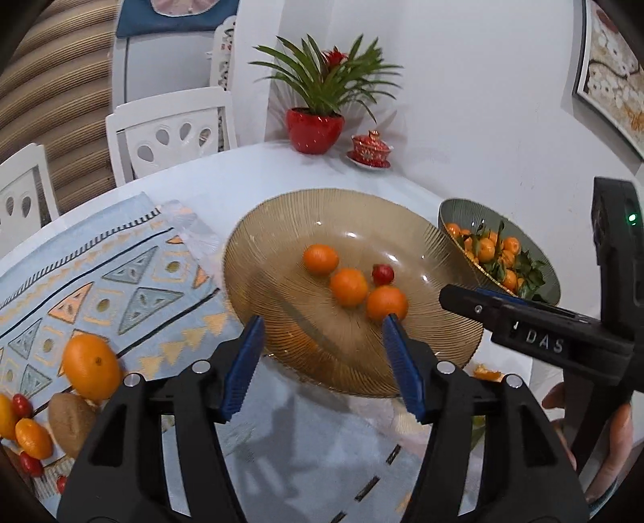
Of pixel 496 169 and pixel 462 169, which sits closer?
pixel 496 169

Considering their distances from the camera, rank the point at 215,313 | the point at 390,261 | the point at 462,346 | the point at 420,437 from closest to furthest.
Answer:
the point at 420,437 < the point at 462,346 < the point at 215,313 < the point at 390,261

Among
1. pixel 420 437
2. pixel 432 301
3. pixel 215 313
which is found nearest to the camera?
pixel 420 437

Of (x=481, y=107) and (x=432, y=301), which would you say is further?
(x=481, y=107)

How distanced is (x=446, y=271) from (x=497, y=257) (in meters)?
0.11

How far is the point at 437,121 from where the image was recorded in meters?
0.50

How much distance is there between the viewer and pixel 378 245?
34.3 cm

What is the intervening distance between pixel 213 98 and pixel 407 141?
54.6cm

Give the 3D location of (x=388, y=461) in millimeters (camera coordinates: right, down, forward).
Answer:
(53, 164, 145)

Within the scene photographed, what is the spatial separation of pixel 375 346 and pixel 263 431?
0.14 m

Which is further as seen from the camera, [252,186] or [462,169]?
[462,169]

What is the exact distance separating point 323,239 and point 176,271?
191 mm

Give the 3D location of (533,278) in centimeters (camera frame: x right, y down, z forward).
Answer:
(35.8, 3.4, 30.6)

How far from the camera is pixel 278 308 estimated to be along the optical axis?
9.97 inches

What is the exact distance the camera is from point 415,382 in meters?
0.07

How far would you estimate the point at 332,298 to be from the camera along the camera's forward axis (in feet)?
0.92

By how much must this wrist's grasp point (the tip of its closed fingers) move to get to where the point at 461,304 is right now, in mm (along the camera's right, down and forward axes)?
(91, -5, 10)

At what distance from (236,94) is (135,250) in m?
0.65

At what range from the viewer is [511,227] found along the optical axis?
405 millimetres

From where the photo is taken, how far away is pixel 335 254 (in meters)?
0.29

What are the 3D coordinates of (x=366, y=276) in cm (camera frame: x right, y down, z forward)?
(5.7, 2.4, 31.3)

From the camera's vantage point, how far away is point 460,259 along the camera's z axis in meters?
0.28

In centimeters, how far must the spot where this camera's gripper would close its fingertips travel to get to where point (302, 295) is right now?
15.0

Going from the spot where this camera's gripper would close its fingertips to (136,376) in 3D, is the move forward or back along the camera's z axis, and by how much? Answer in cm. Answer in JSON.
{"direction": "back", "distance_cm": 7.0}

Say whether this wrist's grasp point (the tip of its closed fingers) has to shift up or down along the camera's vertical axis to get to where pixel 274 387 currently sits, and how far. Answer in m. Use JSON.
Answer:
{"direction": "down", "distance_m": 0.073}

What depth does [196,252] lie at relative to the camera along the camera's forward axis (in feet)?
0.91

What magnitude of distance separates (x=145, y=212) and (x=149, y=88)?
2.619 feet
